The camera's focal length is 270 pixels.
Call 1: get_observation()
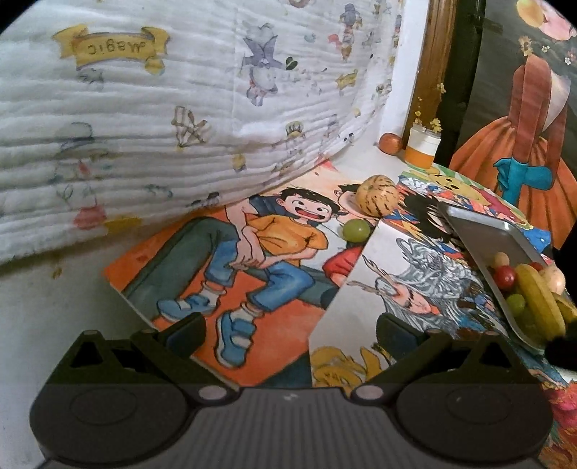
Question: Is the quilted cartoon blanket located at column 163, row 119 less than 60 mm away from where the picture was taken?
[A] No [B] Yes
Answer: A

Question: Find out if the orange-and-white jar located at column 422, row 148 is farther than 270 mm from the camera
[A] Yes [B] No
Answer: A

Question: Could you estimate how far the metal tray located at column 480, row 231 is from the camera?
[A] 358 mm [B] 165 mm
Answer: A

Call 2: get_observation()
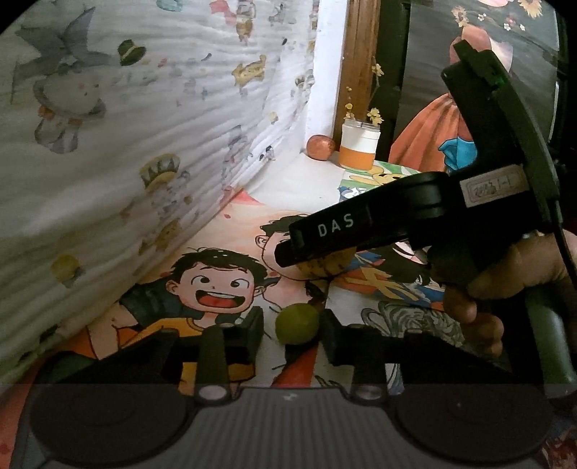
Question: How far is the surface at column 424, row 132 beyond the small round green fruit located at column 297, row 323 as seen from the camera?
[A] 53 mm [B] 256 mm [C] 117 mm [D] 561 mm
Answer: D

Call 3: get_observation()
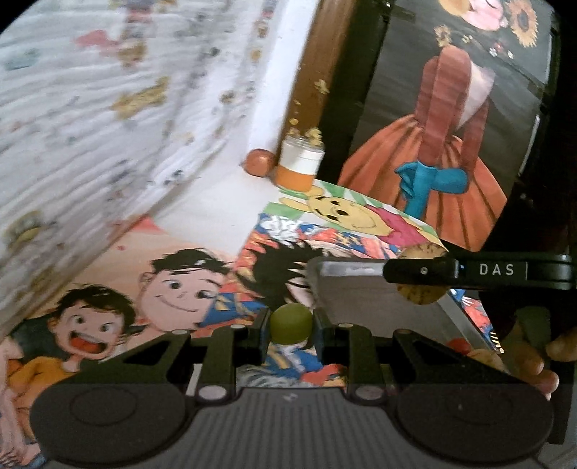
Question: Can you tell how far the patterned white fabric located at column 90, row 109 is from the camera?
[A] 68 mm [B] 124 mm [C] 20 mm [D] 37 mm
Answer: B

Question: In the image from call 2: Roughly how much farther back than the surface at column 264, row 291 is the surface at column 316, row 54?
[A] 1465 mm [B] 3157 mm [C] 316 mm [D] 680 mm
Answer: C

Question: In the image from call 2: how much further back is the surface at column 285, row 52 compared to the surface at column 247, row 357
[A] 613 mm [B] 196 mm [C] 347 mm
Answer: B

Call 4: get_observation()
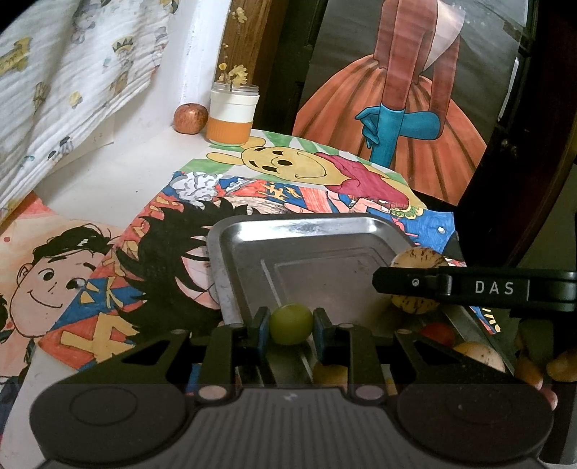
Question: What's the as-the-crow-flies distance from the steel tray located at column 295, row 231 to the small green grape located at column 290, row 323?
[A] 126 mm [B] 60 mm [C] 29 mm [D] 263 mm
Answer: A

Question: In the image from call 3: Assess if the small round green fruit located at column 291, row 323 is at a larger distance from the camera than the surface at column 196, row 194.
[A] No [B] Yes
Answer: A

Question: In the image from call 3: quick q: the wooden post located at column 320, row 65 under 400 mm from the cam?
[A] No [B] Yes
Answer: A

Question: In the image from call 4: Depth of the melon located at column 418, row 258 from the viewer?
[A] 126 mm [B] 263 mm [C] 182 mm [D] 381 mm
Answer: C

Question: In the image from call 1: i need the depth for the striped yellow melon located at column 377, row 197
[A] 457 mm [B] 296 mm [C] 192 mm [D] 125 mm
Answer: B

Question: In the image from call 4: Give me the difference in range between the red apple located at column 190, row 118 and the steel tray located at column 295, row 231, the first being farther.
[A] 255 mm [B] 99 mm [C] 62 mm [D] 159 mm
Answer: D

